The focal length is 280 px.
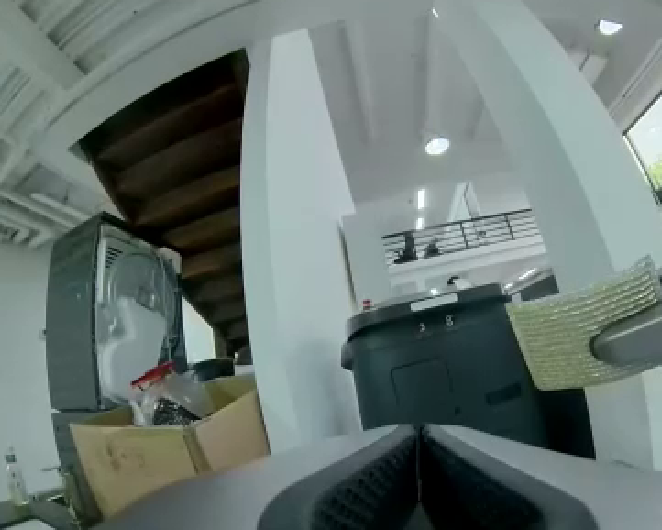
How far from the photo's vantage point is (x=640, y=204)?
38.1 cm

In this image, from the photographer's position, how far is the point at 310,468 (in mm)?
72

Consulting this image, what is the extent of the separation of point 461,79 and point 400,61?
1.16 m

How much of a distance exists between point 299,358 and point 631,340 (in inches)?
32.92

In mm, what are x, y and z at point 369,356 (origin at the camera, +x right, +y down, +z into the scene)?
(105, 271, 791)

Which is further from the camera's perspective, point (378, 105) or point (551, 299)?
point (378, 105)

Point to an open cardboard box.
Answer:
(162, 450)

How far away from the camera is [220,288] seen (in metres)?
2.58

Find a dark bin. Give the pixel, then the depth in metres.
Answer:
(446,358), 0.707 metres

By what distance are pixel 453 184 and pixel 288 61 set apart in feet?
15.53

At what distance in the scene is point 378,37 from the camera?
3580 millimetres

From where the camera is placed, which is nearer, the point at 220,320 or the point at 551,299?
the point at 551,299

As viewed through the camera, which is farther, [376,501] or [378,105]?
[378,105]

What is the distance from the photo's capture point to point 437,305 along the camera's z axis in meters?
0.70

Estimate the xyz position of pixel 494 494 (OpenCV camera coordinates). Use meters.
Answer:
(0.040, 0.063, 0.052)

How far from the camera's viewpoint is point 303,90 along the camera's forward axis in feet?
6.37

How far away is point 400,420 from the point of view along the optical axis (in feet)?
2.28

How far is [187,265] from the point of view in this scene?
2453mm

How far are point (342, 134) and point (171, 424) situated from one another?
5417mm
